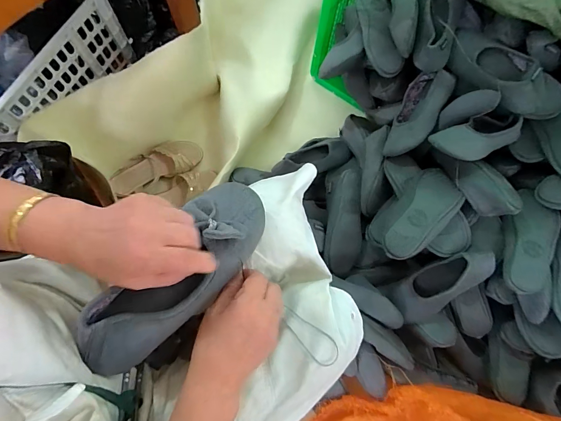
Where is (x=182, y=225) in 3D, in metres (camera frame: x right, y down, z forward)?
(-0.090, 0.014, 0.301)

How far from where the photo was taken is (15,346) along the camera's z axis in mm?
240

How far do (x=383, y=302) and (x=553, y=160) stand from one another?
457 millimetres

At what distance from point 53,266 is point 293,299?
11.31 inches

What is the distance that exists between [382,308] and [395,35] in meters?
0.580

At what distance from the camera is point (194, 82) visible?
0.852m

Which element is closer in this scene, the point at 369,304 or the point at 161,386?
the point at 161,386

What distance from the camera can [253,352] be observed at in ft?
1.071

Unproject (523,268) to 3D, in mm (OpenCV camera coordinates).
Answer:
(465, 112, 625)

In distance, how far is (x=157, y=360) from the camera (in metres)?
0.394

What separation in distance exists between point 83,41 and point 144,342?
0.737 m

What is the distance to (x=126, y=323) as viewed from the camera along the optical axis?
1.070 feet

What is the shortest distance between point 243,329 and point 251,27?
98.4cm

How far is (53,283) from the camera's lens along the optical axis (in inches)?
14.82

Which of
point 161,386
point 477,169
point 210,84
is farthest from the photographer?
point 210,84

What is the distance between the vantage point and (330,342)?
14.55 inches

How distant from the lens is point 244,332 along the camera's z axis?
0.321 m

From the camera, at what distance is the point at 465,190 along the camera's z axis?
0.643 meters

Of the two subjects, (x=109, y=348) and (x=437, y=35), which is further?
(x=437, y=35)

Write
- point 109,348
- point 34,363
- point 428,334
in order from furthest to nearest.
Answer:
point 428,334 > point 109,348 > point 34,363

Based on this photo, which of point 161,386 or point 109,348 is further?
point 161,386

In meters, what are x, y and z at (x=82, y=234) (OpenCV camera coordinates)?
(-0.177, 0.022, 0.293)

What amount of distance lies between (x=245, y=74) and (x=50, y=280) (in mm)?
753
